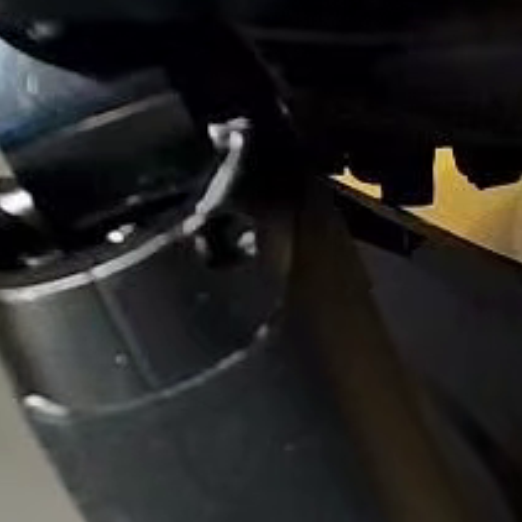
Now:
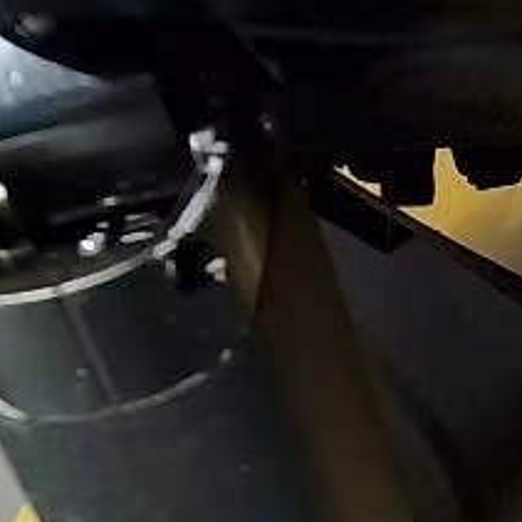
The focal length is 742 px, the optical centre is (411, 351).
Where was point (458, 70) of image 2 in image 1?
on the gripper
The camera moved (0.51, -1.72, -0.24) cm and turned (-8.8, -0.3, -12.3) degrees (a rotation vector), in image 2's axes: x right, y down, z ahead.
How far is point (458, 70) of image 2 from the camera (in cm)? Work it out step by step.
Match in image 1: it moves with the camera, so can't triangulate
Estimated depth ≈ 5.7 cm
